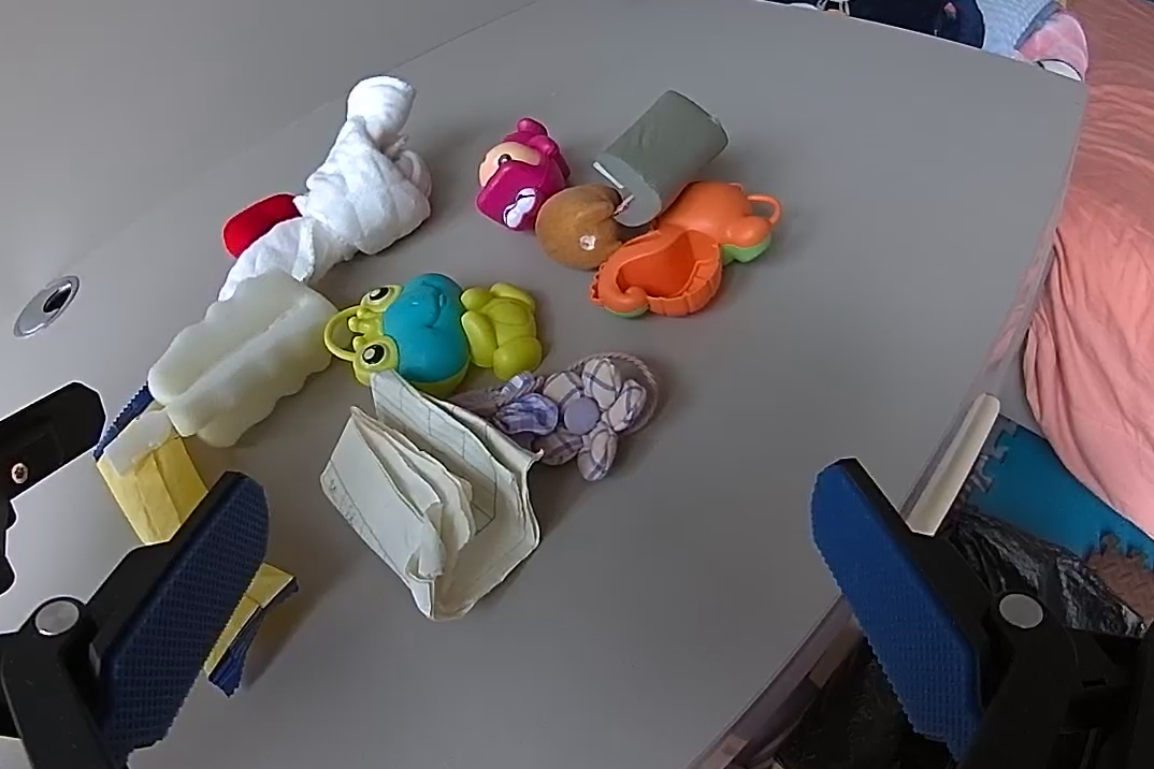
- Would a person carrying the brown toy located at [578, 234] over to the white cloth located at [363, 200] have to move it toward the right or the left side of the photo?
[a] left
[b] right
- [a] left
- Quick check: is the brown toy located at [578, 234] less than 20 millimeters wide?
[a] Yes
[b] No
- [b] No
